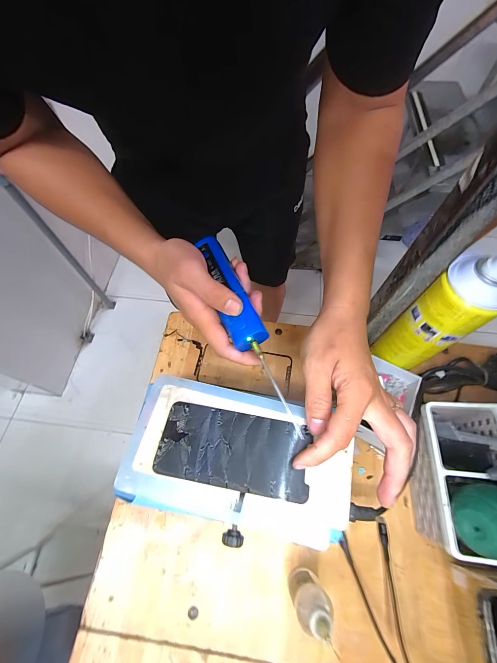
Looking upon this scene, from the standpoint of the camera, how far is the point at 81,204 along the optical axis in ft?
1.00

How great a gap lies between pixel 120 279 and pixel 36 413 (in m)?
0.65

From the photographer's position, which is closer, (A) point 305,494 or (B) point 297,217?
(A) point 305,494

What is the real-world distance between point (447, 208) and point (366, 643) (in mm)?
433

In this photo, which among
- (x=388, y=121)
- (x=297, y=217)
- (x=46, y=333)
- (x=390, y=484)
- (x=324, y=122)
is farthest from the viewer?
(x=46, y=333)

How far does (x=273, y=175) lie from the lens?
0.52m

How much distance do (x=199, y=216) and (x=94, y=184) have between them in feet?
0.76

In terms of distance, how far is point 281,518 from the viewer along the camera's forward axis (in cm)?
23.1

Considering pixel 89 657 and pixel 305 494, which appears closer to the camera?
pixel 305 494

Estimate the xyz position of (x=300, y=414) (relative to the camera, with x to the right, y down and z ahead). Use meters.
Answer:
(0.050, 0.080, 0.267)

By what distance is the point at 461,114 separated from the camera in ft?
1.97

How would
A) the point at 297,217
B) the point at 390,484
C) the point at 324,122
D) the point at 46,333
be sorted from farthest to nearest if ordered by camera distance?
the point at 46,333 > the point at 297,217 > the point at 324,122 > the point at 390,484

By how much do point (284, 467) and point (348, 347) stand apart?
120 millimetres

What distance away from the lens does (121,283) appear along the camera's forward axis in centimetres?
131.0

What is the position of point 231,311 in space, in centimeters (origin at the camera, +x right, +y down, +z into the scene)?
(-1.6, -1.9, 26.5)

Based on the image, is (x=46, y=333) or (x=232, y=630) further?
(x=46, y=333)

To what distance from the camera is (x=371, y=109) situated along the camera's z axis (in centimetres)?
27.8

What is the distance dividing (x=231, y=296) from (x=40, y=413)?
1.15 metres

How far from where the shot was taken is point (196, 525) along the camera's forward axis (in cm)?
33.8

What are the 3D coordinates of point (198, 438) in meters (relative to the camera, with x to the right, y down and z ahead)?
(-0.046, 0.097, 0.253)

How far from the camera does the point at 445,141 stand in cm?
85.6

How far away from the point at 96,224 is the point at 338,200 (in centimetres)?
26.2

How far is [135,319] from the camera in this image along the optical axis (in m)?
1.29
